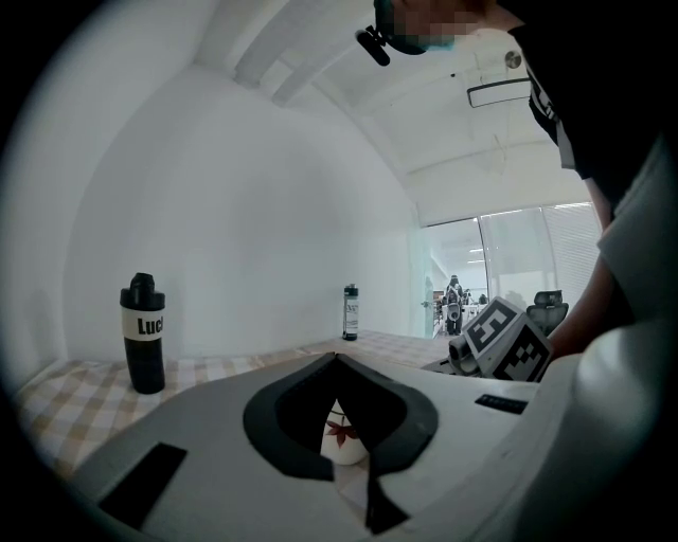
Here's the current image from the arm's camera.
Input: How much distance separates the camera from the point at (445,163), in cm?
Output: 216.8
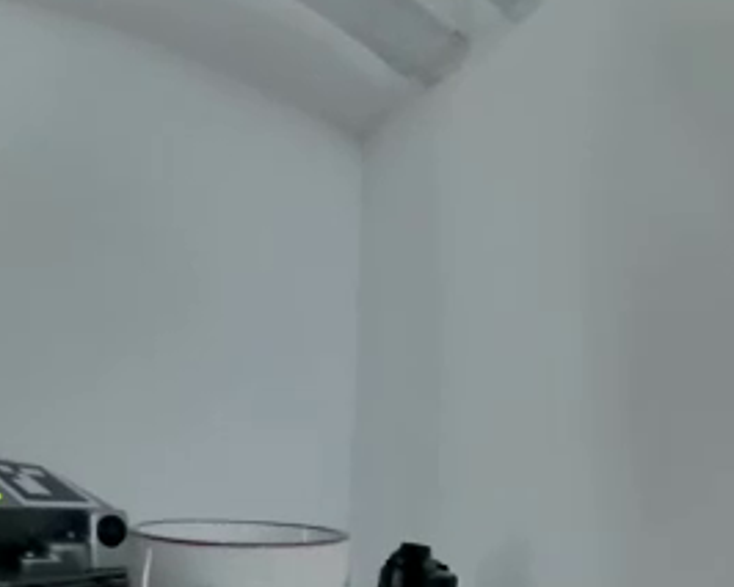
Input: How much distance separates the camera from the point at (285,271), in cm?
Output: 81.0
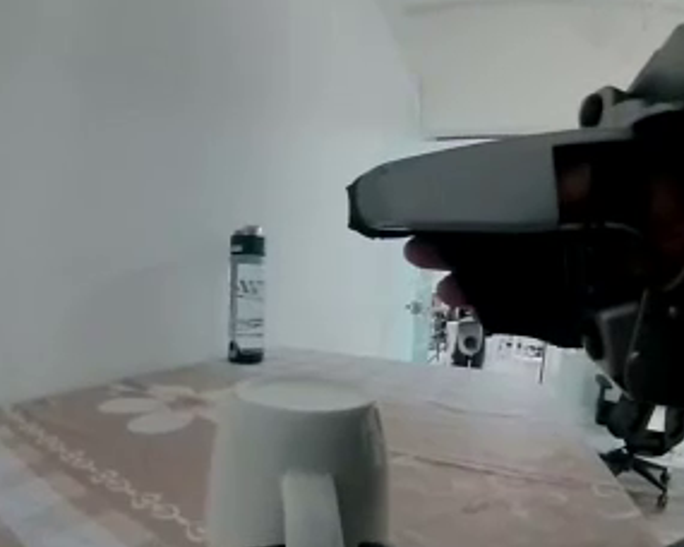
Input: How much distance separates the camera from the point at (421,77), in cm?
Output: 269.9
